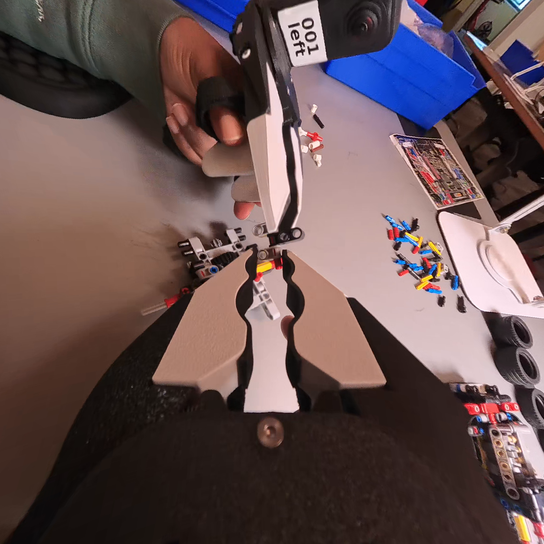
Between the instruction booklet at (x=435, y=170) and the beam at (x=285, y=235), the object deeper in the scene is the instruction booklet.
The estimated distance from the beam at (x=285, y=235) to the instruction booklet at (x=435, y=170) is 46 centimeters.
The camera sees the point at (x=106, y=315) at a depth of 15 centimeters.
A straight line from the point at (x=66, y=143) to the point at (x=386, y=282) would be 34 centimeters long.
